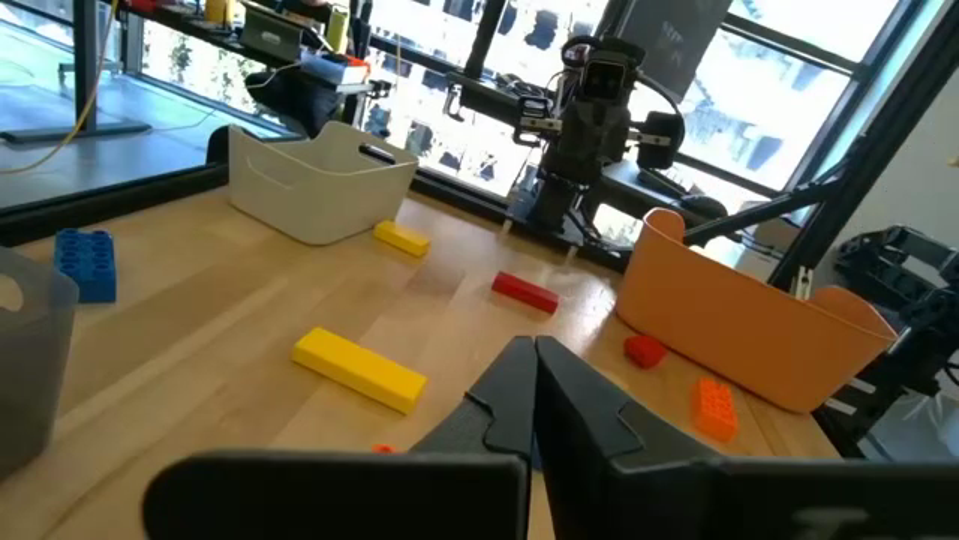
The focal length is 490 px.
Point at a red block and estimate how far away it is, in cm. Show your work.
Location: (511, 285)
Endpoints: (494, 279), (558, 305)
Size in pixels = √((558 − 494)² + (305 − 279)²) = 69 px
Actual size ≈ 7.8 cm
Depth = focal length × actual size ÷ size in pixels = 490 × 7.8 ÷ 69 = 55.4 cm
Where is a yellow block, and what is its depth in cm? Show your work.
Location: (327, 353)
Endpoints: (299, 340), (419, 397)
Size in pixels = √((419 − 299)² + (397 − 340)²) = 133 px
Actual size ≈ 9.4 cm
Depth = focal length × actual size ÷ size in pixels = 490 × 9.4 ÷ 133 = 34.6 cm
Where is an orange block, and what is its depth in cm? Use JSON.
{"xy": [714, 411], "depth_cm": 44.7}
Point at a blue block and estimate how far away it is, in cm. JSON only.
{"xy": [84, 263], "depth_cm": 32.4}
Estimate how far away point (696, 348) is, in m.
0.551
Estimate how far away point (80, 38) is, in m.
2.364
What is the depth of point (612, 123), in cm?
54.3
